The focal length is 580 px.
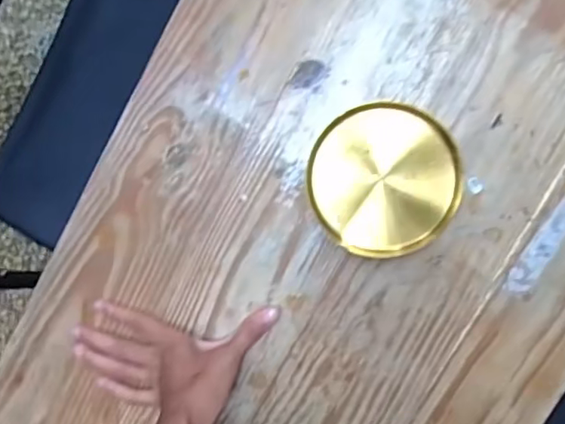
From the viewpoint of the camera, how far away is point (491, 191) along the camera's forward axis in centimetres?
53.7

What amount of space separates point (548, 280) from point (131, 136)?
42.2 centimetres

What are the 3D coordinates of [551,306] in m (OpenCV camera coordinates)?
(0.250, 0.088, 0.541)

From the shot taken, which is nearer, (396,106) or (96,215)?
(396,106)

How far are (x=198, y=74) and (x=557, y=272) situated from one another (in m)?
0.387

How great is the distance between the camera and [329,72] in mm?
549

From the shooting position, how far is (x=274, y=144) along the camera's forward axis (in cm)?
56.0

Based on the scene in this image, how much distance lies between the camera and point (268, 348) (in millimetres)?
579

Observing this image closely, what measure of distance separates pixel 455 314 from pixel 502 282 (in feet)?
0.173

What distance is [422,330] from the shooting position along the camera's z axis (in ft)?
1.830

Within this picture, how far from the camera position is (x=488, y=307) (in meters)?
0.547

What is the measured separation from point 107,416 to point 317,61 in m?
0.420

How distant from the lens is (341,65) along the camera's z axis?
1.794 feet

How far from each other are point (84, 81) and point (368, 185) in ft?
1.499

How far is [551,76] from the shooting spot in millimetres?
524

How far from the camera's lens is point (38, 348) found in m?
0.611

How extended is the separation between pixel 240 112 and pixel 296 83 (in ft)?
0.198

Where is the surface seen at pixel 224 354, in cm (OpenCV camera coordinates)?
(-5.5, 13.5, 54.8)

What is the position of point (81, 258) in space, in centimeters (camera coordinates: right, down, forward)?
(-20.6, 4.8, 59.6)
